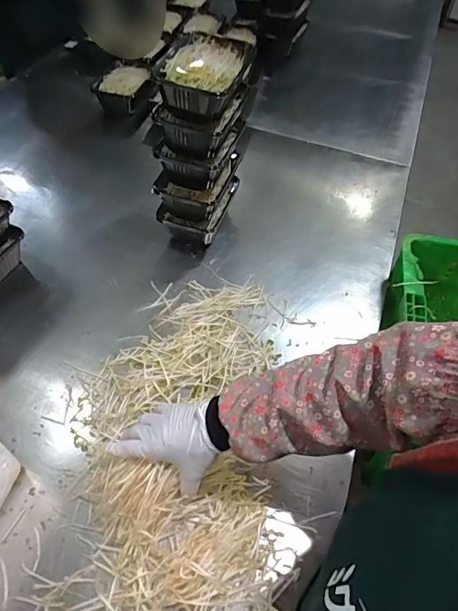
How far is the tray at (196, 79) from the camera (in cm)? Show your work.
Edge pixels: (223, 38), (176, 110)
True size: about 13.5 cm
Size in pixels = sqrt((223 - 176)^2 + (110 - 38)^2) = 86 px
Focal length: about 430 px
Depth = focal length * true size / size in pixels = 430 * 13.5 / 86 = 67.5 cm
